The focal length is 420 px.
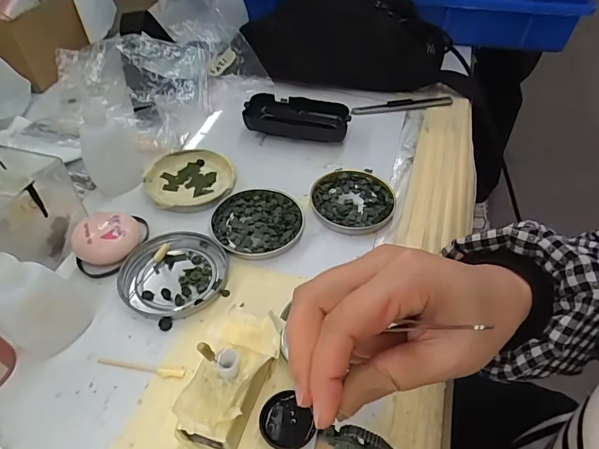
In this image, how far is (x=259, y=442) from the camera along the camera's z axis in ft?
0.853

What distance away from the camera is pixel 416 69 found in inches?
21.87

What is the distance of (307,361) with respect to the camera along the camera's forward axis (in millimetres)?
187

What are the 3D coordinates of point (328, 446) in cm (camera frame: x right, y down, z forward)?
(1.3, 9.6, 17.7)

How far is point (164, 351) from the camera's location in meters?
0.304

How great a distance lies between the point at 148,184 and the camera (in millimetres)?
419

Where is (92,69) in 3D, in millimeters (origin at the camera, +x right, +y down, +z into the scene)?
(-233, -175, 529)

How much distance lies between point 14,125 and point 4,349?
0.269 m

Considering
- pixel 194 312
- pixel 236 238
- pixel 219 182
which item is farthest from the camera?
pixel 219 182

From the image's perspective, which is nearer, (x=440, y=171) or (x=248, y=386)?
(x=248, y=386)

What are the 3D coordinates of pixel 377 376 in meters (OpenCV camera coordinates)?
(0.035, 0.068, 0.183)

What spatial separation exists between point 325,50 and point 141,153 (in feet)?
0.897

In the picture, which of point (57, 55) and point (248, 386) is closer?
point (248, 386)

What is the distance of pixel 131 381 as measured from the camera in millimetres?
291

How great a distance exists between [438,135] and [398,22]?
0.456ft

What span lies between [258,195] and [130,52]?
25.3 cm

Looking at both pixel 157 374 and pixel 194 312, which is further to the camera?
pixel 194 312

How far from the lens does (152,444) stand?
0.864 feet

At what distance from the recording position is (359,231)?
37.6cm

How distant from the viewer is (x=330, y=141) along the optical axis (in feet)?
1.539

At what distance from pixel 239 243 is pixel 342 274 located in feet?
0.618

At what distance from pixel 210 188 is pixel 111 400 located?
20.4 cm

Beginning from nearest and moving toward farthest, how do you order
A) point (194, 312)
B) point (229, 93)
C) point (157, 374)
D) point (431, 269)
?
point (431, 269) < point (157, 374) < point (194, 312) < point (229, 93)
